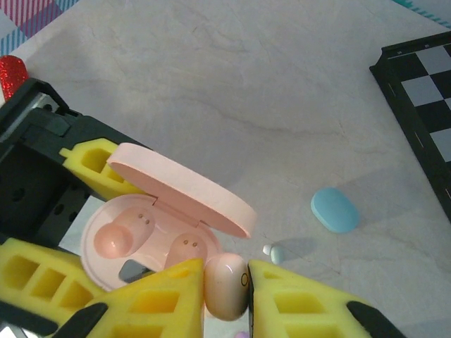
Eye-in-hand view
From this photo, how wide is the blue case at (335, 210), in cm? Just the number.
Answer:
6
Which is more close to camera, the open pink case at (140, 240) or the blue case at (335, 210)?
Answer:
open pink case
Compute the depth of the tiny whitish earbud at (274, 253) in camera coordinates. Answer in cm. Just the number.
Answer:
33
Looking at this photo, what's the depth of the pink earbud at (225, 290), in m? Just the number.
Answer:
0.08
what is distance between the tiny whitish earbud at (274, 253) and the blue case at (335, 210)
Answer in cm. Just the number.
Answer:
9
